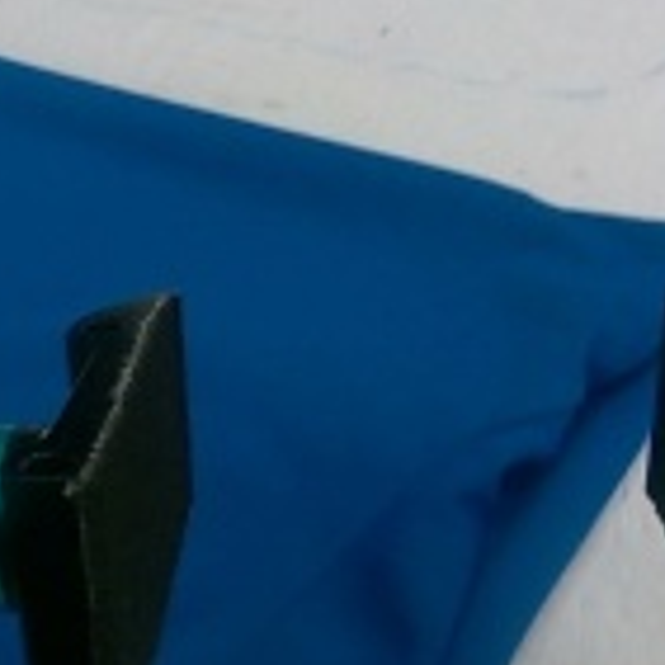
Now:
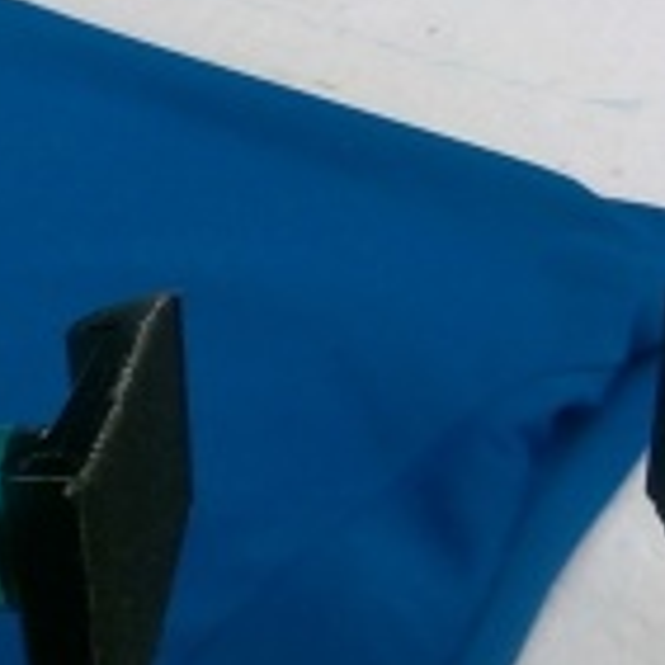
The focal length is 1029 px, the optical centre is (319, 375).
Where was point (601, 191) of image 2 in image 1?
[559, 202]
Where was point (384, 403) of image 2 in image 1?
[331, 468]
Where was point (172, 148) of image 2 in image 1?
[112, 197]
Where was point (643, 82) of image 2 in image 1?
[609, 67]
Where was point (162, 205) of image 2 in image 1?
[103, 261]
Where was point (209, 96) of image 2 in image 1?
[150, 134]
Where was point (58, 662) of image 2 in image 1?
on the gripper
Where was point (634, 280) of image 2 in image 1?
[595, 303]
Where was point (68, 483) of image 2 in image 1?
on the gripper
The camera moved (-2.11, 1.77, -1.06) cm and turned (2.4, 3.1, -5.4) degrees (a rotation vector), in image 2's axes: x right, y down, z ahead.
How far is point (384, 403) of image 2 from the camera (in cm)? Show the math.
Match in image 1: (331, 468)
Lens distortion: small
Without the rotation = (331, 468) rotated by (-2.4, -3.1, 5.4) degrees = (264, 510)
Shift in x = 264 - 384 = -120 px
Pixels from centre = 264 - 319 = -55 px
Depth = (focal length * move right - pixels from centre * move ahead) / shift = (1029 * (-2.11) - (-55) * (-1.06)) / (-120) = (-2171.19 - 58.3) / (-120) = -2229.49 / (-120) = 18.6 cm
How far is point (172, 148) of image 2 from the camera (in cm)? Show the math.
Match in image 1: (112, 197)
Lens distortion: small
Without the rotation = (112, 197) rotated by (-2.4, -3.1, 5.4) degrees = (71, 218)
Shift in x = 71 - 172 = -101 px
Pixels from centre = 71 - 319 = -248 px
Depth = (focal length * move right - pixels from centre * move ahead) / shift = (1029 * (-2.11) - (-248) * (-1.06)) / (-101) = (-2171.19 - 262.88) / (-101) = -2434.07 / (-101) = 24.1 cm
